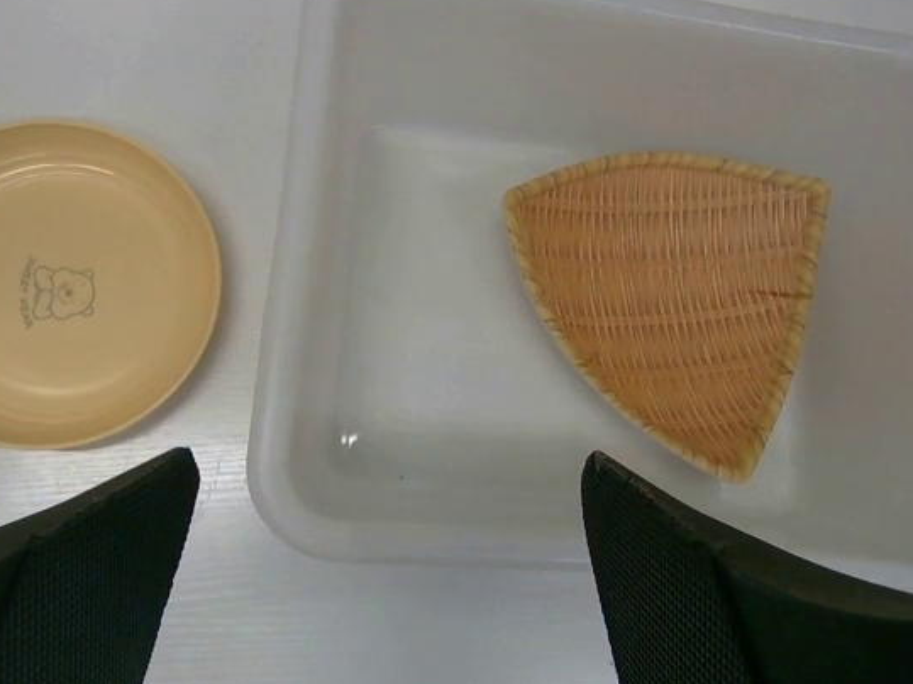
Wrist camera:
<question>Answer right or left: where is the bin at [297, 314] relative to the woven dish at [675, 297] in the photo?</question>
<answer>Left</answer>
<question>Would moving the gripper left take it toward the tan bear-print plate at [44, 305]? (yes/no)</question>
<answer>Yes</answer>
